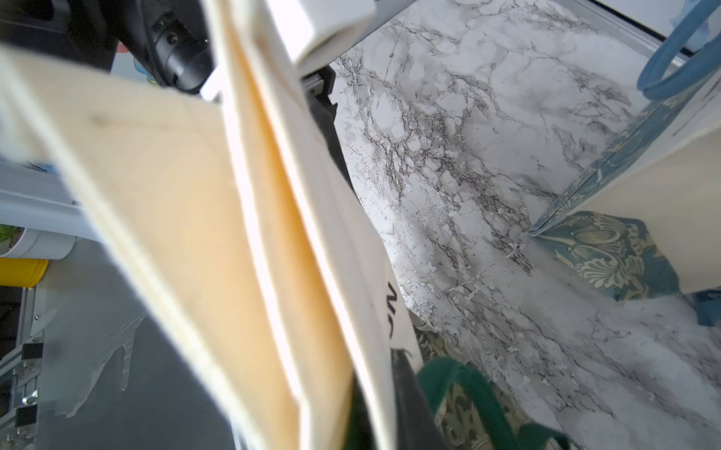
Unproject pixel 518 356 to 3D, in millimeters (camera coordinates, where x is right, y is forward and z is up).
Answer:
(192, 310, -152)

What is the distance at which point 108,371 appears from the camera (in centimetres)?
47.6

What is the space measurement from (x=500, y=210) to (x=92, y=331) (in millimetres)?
802

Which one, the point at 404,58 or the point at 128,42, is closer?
the point at 128,42

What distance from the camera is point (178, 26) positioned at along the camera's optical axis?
0.411 feet

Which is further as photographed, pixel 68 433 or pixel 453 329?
pixel 68 433

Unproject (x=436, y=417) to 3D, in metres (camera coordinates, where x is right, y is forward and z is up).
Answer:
(0.019, 0.063, -0.045)

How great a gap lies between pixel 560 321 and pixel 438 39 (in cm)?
50.0

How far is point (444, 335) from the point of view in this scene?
0.339m

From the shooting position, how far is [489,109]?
1.382 ft

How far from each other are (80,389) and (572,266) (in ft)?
2.799

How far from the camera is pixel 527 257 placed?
339 mm

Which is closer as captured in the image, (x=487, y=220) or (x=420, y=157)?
(x=487, y=220)

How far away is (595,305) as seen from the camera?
0.999 ft

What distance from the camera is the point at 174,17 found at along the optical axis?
0.125 meters

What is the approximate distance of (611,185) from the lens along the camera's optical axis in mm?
214

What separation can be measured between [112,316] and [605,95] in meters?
0.957
